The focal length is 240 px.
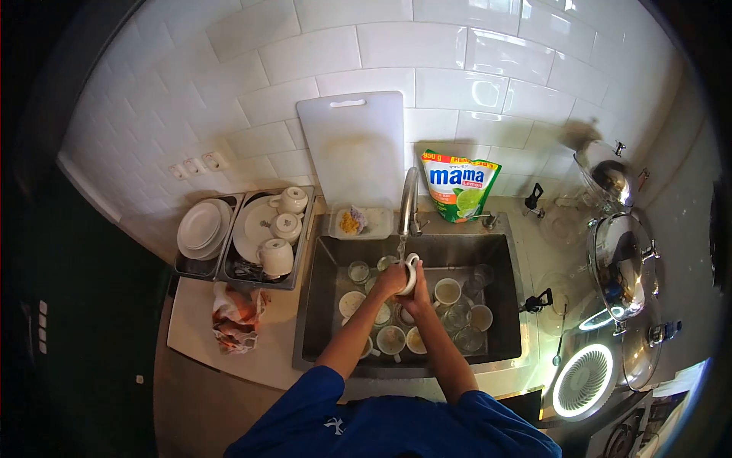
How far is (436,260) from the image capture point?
96.2 cm

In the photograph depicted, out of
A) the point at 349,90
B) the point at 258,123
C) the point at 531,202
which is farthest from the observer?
the point at 531,202

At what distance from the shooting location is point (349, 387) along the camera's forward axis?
1.486ft

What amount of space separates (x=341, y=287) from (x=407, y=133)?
0.553m

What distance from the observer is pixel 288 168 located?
2.088 ft

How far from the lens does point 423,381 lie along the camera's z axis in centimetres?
45.6

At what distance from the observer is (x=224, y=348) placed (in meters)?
0.514

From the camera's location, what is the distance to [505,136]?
474 mm

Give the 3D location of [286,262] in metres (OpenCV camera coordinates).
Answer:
(-0.206, 0.067, 0.555)

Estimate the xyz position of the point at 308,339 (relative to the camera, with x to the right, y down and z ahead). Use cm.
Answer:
(-16.2, 27.2, 55.8)

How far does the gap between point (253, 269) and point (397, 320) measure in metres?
0.478

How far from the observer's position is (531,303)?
433mm

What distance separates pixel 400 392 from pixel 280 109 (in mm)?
693

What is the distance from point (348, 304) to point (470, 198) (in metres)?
0.461

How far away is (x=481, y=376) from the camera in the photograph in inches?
17.36

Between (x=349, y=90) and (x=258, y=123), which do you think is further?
(x=258, y=123)

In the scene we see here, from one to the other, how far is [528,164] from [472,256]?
386mm

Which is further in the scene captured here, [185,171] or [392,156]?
[185,171]

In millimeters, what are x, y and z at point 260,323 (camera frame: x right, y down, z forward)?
(-294, 239, 554)

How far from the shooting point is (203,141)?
514 millimetres

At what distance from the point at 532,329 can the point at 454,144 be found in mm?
519

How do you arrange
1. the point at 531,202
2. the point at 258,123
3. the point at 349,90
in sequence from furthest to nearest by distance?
the point at 531,202 > the point at 258,123 > the point at 349,90
